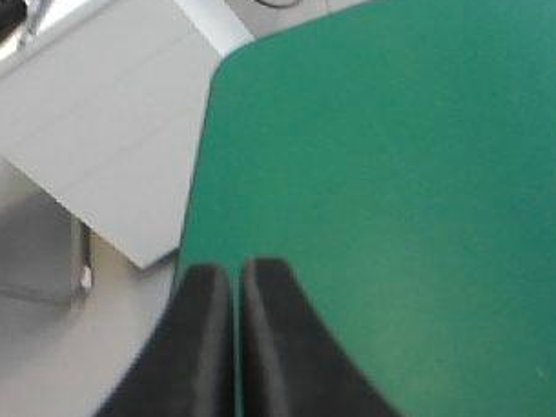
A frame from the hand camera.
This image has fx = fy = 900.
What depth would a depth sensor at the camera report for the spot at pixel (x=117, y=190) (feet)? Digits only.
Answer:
4.9
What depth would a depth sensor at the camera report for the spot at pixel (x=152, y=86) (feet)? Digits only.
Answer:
4.4
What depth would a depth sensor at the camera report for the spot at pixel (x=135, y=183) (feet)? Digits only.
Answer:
4.9
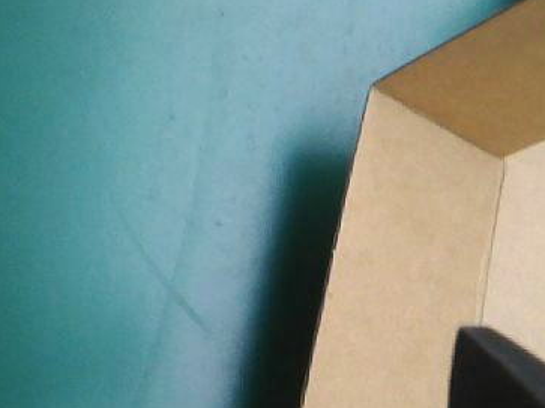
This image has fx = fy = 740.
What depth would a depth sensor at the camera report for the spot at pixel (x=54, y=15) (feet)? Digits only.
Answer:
1.0
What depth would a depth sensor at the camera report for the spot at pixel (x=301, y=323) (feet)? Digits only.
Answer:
1.1
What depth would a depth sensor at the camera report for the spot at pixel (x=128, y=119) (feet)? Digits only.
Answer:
1.0
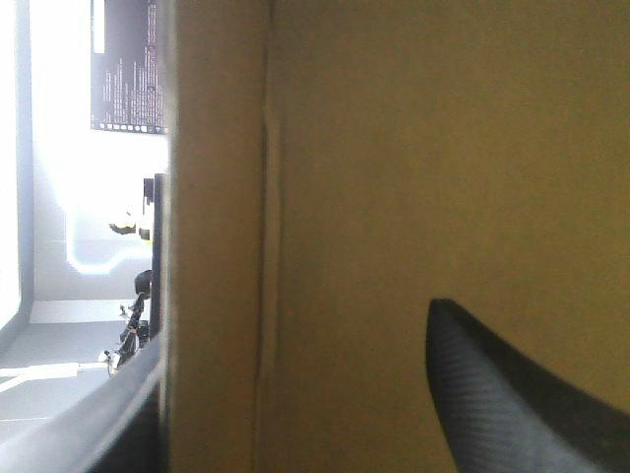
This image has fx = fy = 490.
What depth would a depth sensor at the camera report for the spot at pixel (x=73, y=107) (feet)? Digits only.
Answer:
10.2
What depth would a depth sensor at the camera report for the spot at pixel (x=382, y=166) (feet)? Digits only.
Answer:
0.4
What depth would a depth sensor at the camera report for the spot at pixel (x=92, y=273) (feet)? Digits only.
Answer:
11.1
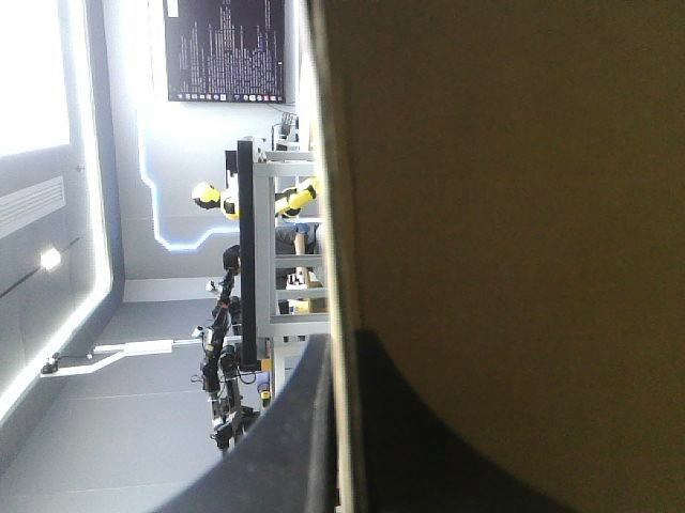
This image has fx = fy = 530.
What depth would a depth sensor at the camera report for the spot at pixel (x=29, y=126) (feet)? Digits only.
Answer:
10.7
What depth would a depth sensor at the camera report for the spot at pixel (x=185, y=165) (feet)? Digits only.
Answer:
13.4
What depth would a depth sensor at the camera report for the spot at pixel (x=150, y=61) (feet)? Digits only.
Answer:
12.4
